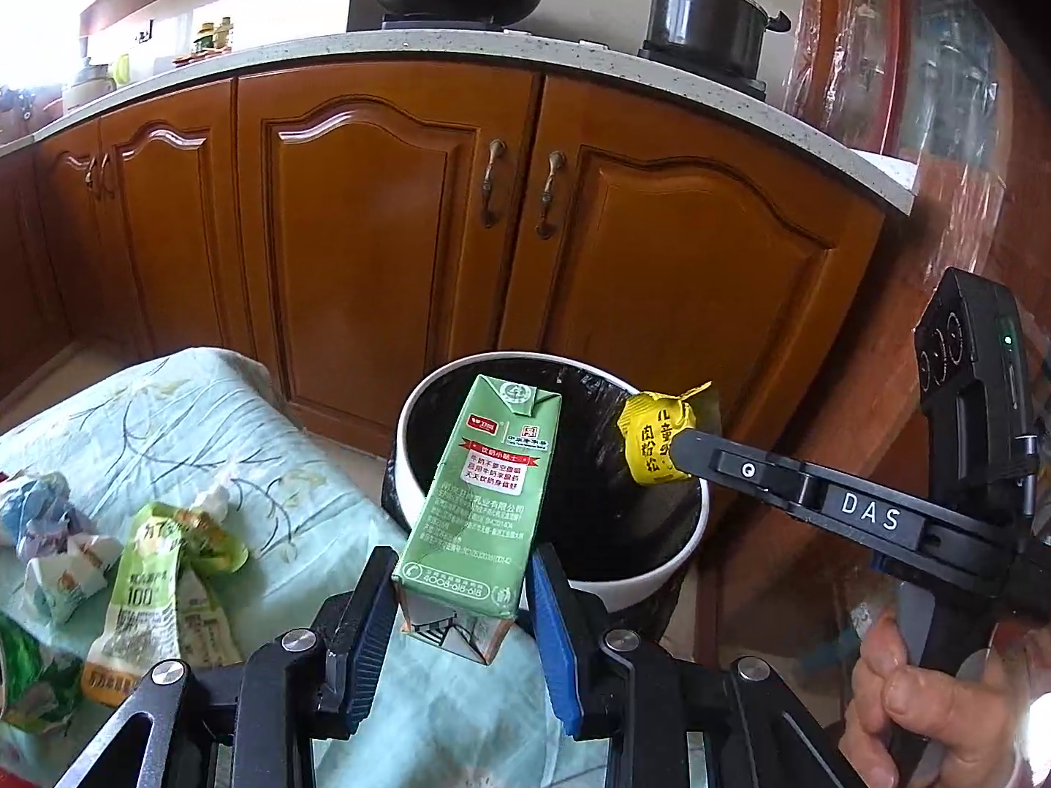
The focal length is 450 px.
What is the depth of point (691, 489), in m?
0.26
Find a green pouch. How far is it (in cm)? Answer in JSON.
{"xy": [145, 606], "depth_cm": 15.8}
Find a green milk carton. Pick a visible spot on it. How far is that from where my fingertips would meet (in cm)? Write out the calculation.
Where the fingertips would meet: at (457, 559), depth ≈ 13.1 cm
Green milk carton: at (481, 504), depth ≈ 12.3 cm
Forward = object depth - fingertip depth = 12.3 - 13.1 = -0.8 cm
Right of the fingertips ≈ 0.7 cm
Down from the fingertips ≈ -1.8 cm
Distance = sqrt(forward^2 + right^2 + down^2) = sqrt((-0.8)^2 + 0.7^2 + (-1.8)^2) = 2.1 cm
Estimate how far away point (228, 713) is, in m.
0.06
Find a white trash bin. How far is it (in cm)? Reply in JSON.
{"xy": [634, 584], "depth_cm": 19.7}
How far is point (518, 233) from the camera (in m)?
0.51
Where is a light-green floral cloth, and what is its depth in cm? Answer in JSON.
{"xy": [305, 460], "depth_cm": 26.9}
